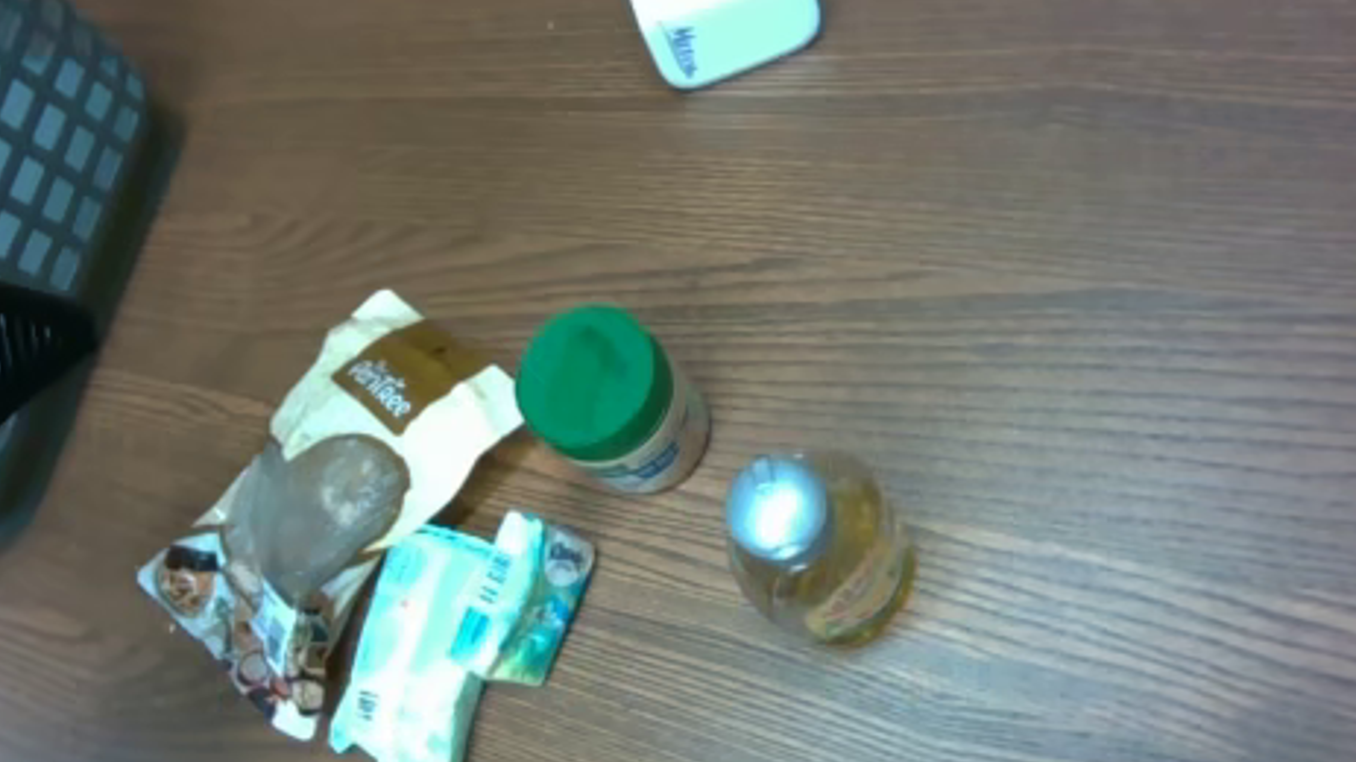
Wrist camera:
- How long is the bottle near column 616, row 411, measured along its longest visible side in cm?
- End to end, the bottle near column 616, row 411 spans about 10.0cm.
- Do you know how wide the bottle near column 616, row 411 is in cm?
- From the image, the width of the bottle near column 616, row 411 is estimated at 6.2cm.
- Which of the bottle near column 616, row 411 and the white barcode scanner is at the greater distance from the camera?
- Between the bottle near column 616, row 411 and the white barcode scanner, the greater distance from the camera belongs to the white barcode scanner.
- How much distance separates the camera from the snack pouch near column 393, row 411 in cm?
- The snack pouch near column 393, row 411 lies at roughly 50.0cm from the camera.
